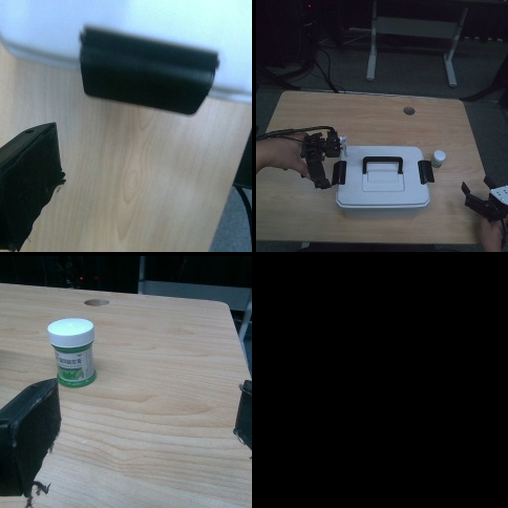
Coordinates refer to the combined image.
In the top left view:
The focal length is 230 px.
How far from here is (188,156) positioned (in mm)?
278

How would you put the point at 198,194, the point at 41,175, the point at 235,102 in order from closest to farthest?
the point at 41,175 → the point at 235,102 → the point at 198,194

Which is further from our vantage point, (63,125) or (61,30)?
(63,125)

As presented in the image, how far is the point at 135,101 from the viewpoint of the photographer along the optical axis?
13.3 cm

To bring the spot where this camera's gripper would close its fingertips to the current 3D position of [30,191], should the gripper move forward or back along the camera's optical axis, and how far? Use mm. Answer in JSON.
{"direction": "back", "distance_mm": 36}

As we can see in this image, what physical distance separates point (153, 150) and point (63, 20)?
0.640 ft

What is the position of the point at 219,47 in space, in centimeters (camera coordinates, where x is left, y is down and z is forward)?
(-4.8, -4.0, 11.3)

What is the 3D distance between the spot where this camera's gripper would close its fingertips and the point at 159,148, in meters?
0.17

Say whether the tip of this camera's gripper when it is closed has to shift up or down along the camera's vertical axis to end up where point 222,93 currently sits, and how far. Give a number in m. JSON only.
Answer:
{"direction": "up", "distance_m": 0.025}

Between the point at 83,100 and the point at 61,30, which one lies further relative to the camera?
the point at 83,100

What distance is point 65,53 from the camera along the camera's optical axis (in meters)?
0.12

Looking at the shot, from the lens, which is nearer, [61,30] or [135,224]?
[61,30]

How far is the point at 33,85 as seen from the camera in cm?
27.3

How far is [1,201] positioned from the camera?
0.06m

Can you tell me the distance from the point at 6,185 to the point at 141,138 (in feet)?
0.72

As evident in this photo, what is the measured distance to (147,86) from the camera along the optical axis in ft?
0.40

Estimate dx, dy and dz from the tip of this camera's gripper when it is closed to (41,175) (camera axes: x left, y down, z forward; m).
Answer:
(0.047, 0.010, -0.030)

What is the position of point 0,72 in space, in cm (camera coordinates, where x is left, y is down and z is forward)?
(14.4, -6.1, 27.2)

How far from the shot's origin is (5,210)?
2.57 inches

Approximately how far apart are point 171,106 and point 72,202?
0.23 m

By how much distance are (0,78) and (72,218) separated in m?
0.20

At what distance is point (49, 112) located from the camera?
10.97 inches

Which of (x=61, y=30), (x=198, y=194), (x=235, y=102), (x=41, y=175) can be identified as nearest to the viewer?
(x=41, y=175)

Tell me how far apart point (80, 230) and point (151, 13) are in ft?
0.96

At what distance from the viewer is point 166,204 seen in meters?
0.29

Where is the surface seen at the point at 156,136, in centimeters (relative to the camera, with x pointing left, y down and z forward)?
(-3.8, 1.3, 27.6)

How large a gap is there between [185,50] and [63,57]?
6.3cm
